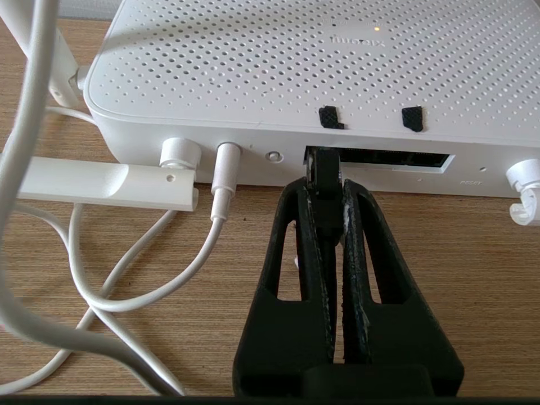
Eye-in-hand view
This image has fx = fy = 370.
the router near (350, 72) depth value - 5.5 inches.
farther one between the spot at pixel (153, 156) and the spot at pixel (218, 364) - The spot at pixel (153, 156).
the spot at pixel (135, 28) depth value - 5.9 inches.
